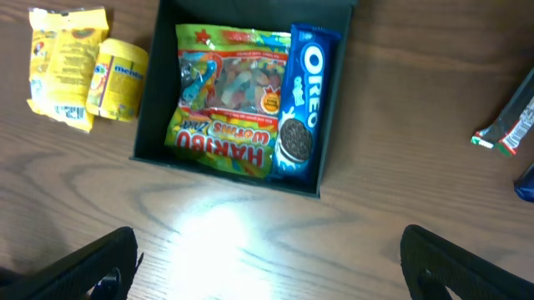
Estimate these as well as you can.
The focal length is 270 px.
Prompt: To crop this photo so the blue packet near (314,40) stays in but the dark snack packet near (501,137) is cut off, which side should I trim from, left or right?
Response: Right.

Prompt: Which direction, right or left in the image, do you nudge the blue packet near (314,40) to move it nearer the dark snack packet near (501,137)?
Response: Right.

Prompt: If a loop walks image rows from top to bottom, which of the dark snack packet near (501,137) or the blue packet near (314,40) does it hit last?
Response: The dark snack packet.

